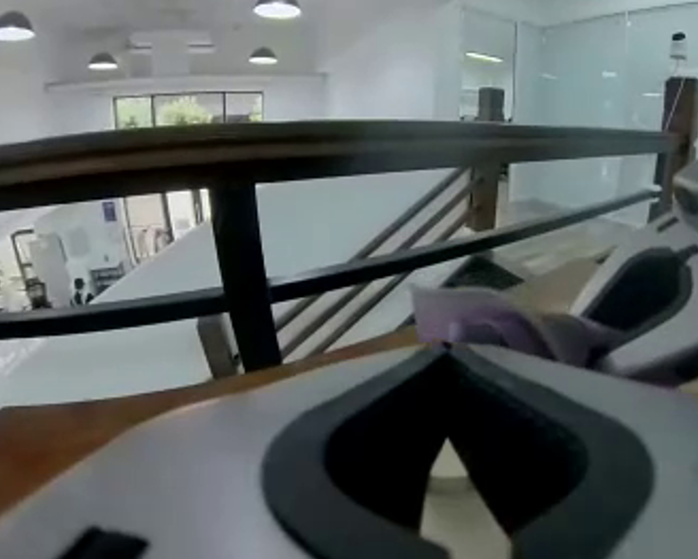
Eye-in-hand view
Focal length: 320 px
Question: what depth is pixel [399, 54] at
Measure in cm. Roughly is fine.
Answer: 298 centimeters

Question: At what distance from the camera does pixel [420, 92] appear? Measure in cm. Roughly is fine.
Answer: 288 centimeters

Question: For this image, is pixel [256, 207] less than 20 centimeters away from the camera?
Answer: no

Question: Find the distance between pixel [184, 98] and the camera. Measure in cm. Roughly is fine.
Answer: 500 centimeters

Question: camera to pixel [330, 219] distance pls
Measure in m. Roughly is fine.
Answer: 2.03 meters

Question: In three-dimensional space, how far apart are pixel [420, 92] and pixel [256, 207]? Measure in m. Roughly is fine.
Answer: 3.16 meters

